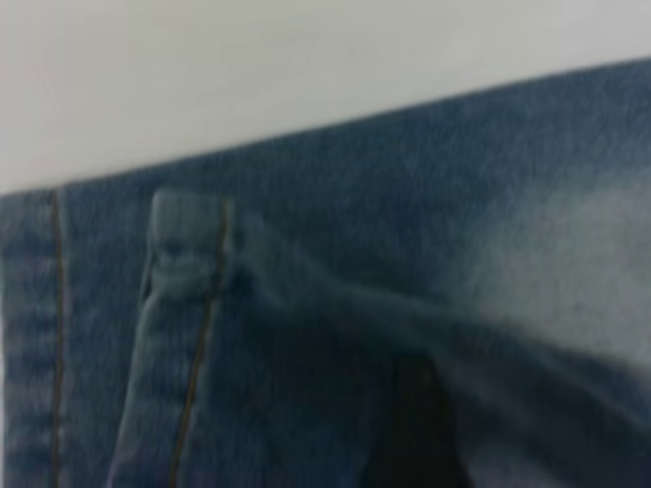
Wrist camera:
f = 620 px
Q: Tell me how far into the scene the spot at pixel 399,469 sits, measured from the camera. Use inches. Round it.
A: 3
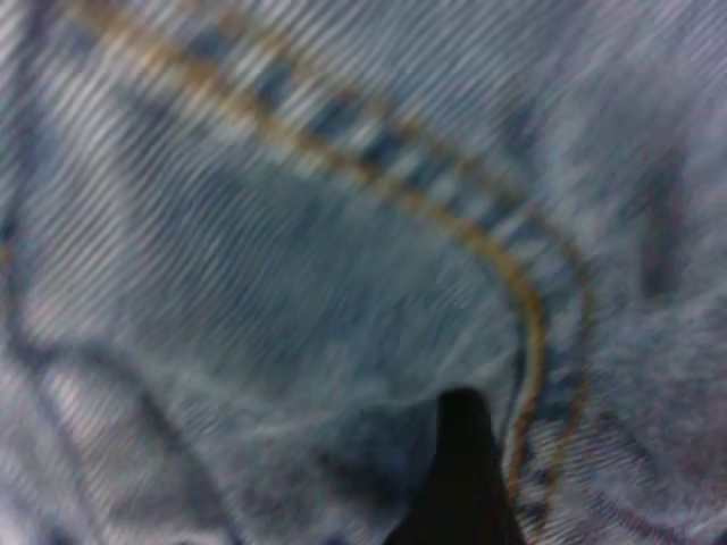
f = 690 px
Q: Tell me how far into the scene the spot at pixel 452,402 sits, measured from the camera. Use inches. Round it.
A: 5
